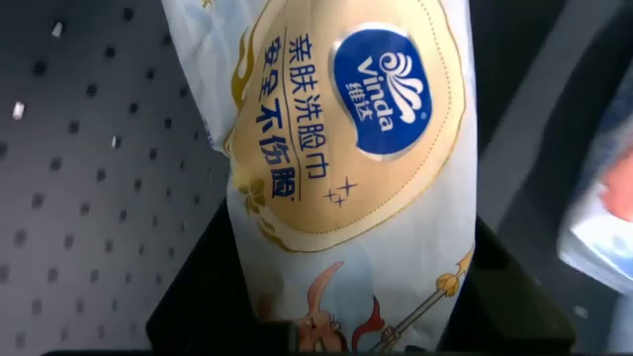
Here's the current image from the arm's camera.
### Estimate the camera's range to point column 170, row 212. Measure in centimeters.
Roughly 24.4 cm

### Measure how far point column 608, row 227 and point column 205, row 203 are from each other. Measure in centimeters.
Roughly 24.7 cm

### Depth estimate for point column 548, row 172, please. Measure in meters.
Roughly 0.233 m

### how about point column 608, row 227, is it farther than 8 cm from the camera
Yes

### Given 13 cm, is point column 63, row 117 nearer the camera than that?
No

